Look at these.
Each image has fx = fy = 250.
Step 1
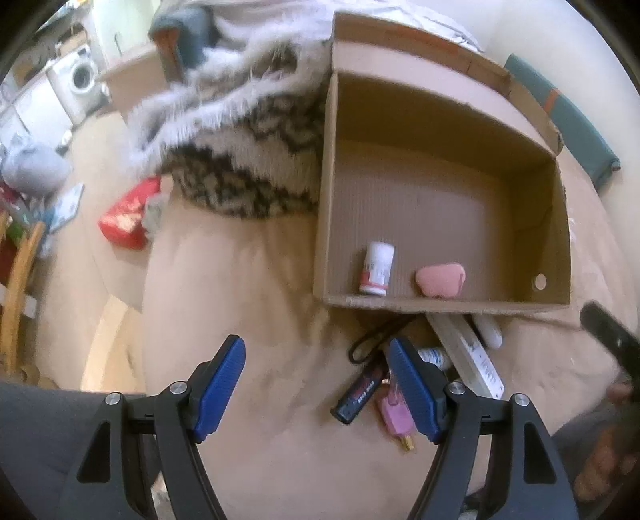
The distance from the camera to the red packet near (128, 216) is 65 centimetres.
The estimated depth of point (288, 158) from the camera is 21 centimetres.
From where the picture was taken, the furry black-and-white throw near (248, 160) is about 21 centimetres away.
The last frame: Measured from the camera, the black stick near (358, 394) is 18 centimetres away.
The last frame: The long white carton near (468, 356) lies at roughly 18 centimetres from the camera.
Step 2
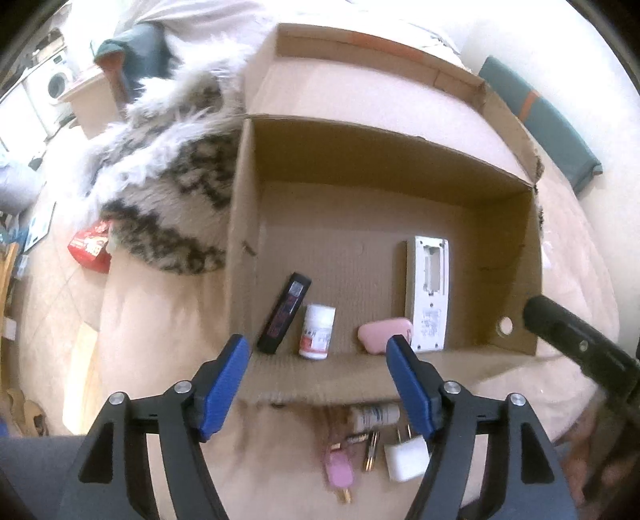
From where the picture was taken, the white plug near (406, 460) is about 17 centimetres away.
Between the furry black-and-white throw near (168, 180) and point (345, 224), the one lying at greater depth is point (345, 224).
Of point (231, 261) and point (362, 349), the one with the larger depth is point (362, 349).
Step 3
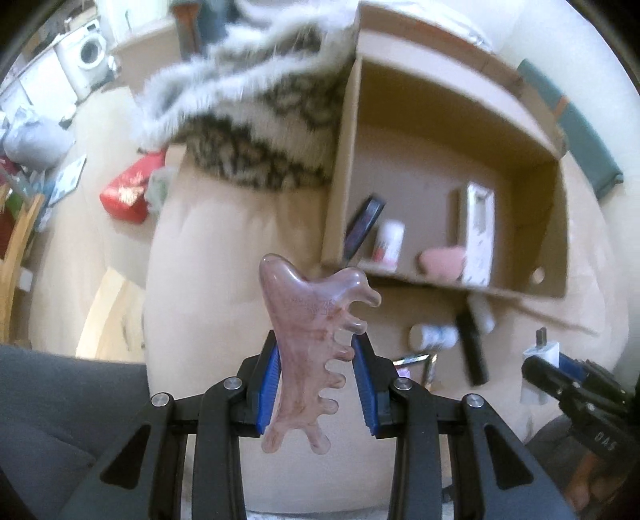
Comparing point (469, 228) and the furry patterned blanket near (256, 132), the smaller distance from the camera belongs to the furry patterned blanket near (256, 132).
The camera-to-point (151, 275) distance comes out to 21 centimetres.
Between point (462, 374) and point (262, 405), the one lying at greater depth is point (462, 374).
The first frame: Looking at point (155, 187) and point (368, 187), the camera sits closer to point (368, 187).
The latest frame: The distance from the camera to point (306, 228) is 24 centimetres.
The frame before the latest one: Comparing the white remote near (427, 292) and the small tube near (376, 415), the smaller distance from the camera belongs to the small tube.
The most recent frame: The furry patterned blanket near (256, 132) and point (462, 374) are 32 centimetres apart.
